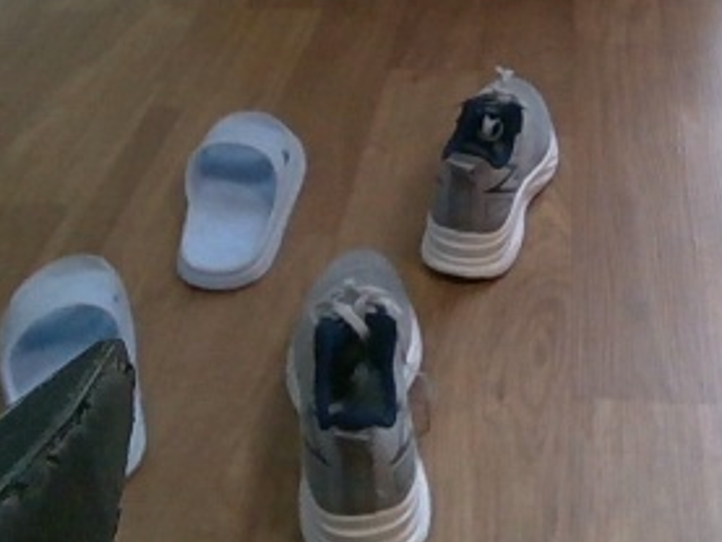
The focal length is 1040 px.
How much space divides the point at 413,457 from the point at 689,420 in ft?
0.726

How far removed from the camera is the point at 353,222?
0.992 metres

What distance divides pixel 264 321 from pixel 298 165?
0.197 meters

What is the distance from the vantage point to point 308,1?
54.45 inches

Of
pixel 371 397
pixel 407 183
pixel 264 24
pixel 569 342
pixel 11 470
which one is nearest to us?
pixel 11 470

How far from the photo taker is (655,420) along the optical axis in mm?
776

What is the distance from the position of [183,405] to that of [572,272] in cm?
34.3

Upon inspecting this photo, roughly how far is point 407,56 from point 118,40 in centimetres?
36.9

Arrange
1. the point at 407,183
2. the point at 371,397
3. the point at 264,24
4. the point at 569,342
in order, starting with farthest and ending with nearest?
the point at 264,24 > the point at 407,183 > the point at 569,342 > the point at 371,397

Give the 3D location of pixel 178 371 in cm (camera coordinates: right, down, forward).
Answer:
(-14.3, 7.7, 86.3)

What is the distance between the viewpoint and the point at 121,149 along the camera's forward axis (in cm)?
111.7

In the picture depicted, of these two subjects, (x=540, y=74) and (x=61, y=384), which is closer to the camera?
(x=61, y=384)

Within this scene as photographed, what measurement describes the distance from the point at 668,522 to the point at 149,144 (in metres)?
0.671

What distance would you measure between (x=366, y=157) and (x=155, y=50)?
0.374 metres

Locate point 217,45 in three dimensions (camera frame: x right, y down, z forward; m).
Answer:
(-0.178, -0.282, 1.299)

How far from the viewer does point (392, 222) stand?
988 millimetres

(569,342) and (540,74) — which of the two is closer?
(569,342)

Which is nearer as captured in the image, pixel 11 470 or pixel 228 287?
pixel 11 470

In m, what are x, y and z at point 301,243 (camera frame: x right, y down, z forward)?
(-0.054, -0.027, 0.973)

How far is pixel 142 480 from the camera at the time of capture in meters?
0.788

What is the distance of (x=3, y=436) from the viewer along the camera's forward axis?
0.089 meters

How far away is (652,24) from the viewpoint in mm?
1273

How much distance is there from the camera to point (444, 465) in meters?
0.768
